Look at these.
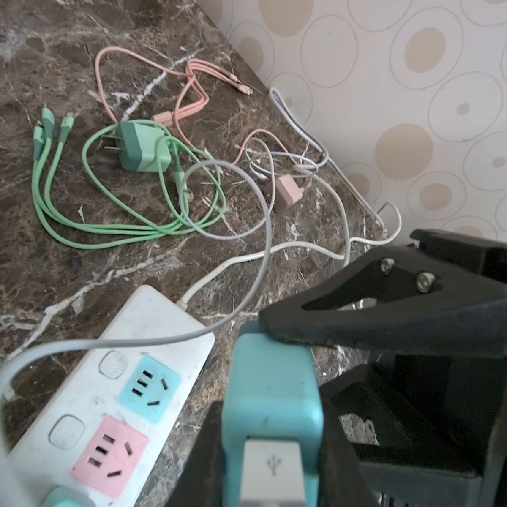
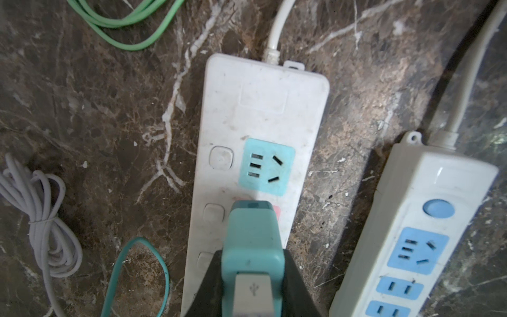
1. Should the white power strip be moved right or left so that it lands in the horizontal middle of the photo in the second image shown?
left
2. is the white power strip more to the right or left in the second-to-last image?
left
